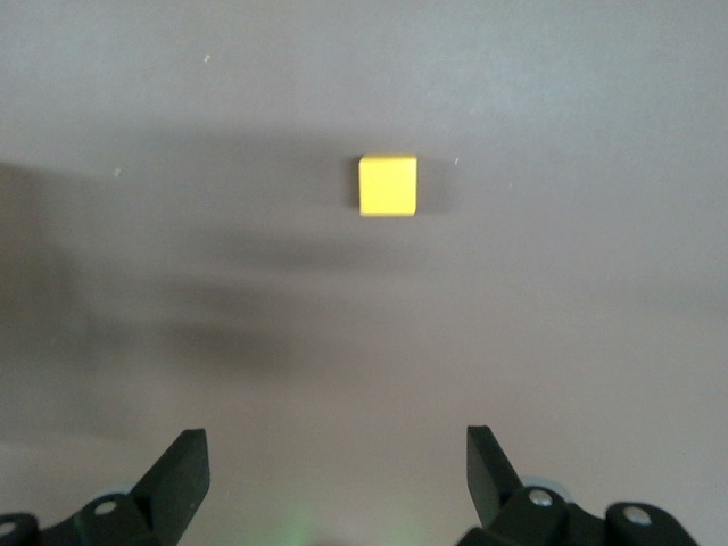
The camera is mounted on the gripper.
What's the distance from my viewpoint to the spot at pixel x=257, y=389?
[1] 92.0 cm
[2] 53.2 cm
2
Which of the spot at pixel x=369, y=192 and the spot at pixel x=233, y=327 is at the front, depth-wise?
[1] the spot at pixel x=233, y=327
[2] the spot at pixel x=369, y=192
2
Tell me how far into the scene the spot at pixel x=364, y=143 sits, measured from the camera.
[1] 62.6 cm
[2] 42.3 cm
2
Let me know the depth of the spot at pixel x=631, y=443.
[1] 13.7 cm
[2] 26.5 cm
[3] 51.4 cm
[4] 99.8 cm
3
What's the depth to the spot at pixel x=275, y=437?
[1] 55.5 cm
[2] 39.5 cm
1
